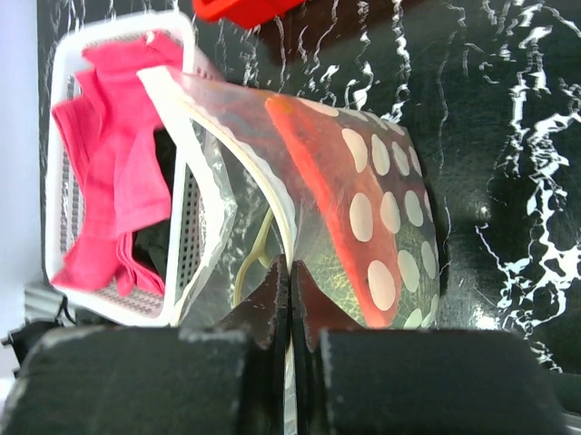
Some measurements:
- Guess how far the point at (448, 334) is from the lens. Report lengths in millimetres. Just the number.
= 34
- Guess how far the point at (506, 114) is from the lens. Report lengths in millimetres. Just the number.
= 310
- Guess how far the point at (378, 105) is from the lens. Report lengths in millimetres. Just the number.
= 366
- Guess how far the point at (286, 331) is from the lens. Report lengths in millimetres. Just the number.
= 87
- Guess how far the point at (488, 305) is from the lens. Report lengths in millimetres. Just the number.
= 321
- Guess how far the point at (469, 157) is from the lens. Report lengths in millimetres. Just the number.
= 325
